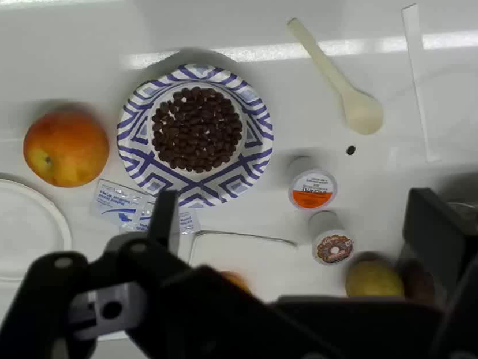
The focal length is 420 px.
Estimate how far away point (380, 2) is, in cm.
39.6
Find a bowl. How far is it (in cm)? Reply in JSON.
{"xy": [256, 129], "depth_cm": 41.9}
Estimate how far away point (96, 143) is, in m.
0.401
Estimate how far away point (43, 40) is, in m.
0.396
